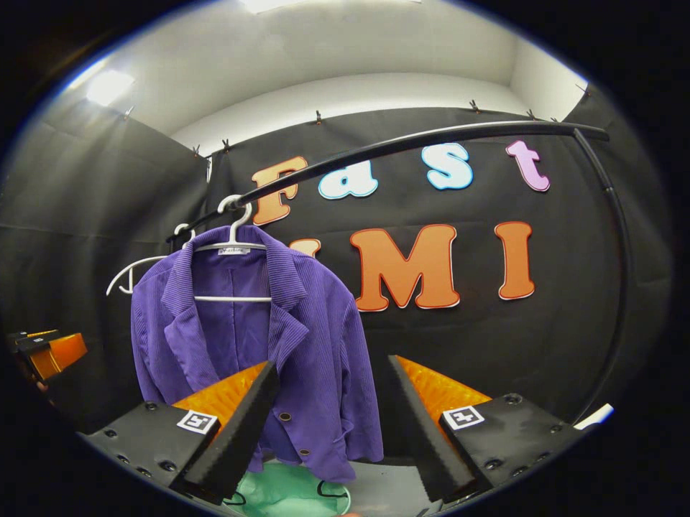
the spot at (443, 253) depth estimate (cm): 59
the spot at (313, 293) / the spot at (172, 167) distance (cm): 92
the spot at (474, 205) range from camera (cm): 59
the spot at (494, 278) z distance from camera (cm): 55
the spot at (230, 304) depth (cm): 26
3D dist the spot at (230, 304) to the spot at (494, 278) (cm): 64
